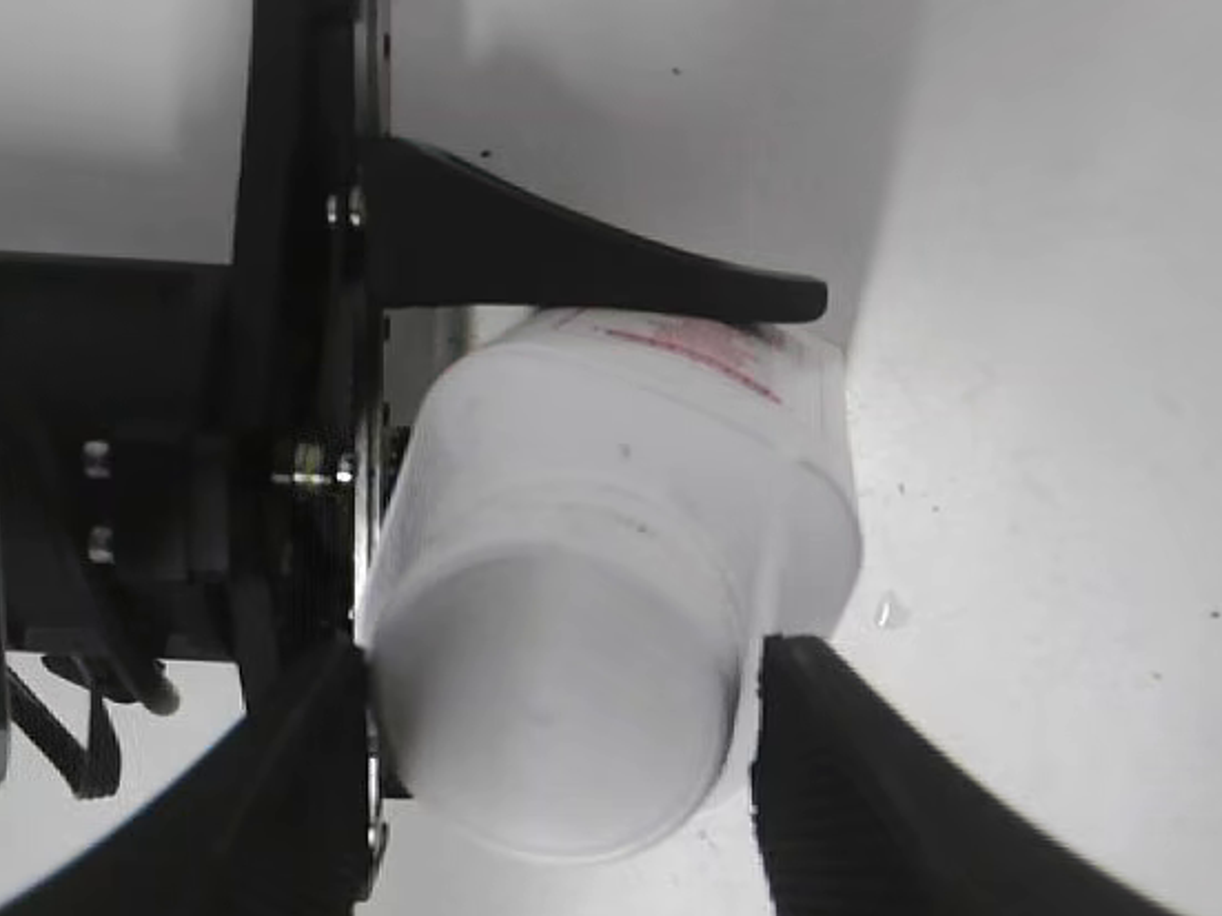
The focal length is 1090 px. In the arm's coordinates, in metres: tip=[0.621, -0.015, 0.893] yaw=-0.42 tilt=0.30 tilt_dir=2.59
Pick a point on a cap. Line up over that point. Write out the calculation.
Cap: pixel (551, 688)
Going straight down, the gripper lands at: (566, 719)
Offset right in the picture ≈ 0.002 m
Offset up in the picture ≈ 0.011 m
Picture right, in the arm's axes = (cos(yaw), sin(yaw)) = (cos(-0.42), sin(-0.42)) = (0.913, -0.408)
Picture up, in the arm's axes = (-sin(yaw), cos(yaw)) = (0.408, 0.913)
Move = offset right * picture right + offset up * picture up = 0.002 * (0.913, -0.408) + 0.011 * (0.408, 0.913) = (0.006, 0.009) m
Goal = tip + move = (0.621, -0.015) + (0.006, 0.009) = (0.627, -0.006) m
Length of the move = sqrt(0.006^2 + 0.009^2) = 0.011 m
Lined up already (within 0.02 m)? 0.011 < 0.02, so yes
